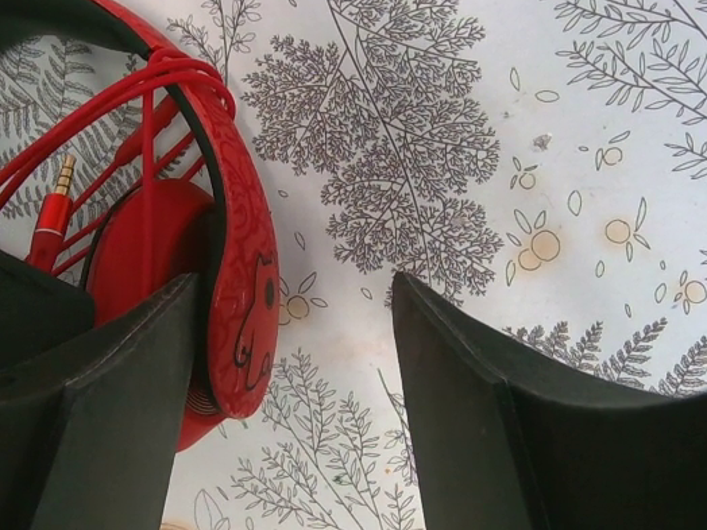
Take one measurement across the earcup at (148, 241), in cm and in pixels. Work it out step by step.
Real size ≈ 4.0 cm
Edge pixels: (89, 274), (213, 206)
Size in the image = √((213 - 89)² + (274 - 206)²) = 141 px
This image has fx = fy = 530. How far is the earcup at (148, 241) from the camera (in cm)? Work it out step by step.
Depth = focal length · real size / size in the image = 530 · 4.0 / 141 = 15.0 cm
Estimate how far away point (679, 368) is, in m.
0.188
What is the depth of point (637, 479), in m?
0.047
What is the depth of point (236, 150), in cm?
16.6
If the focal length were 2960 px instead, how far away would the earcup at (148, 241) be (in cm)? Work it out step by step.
Depth = focal length · real size / size in the image = 2960 · 4.0 / 141 = 84.0 cm
